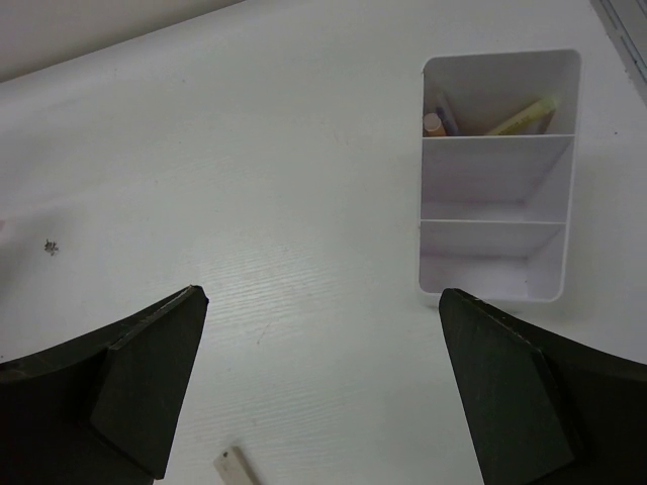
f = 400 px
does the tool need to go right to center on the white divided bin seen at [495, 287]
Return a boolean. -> true
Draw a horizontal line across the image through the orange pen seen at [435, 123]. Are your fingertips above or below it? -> below
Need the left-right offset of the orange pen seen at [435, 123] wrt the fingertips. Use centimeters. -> right: 7.5 centimeters
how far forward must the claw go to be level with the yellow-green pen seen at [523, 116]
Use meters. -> 0.174 meters
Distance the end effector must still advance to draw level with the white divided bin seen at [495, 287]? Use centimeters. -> 10.7 centimeters
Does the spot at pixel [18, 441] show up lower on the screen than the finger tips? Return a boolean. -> true
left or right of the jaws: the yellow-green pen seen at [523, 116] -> right
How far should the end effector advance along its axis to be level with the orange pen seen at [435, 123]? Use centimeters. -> 14.8 centimeters
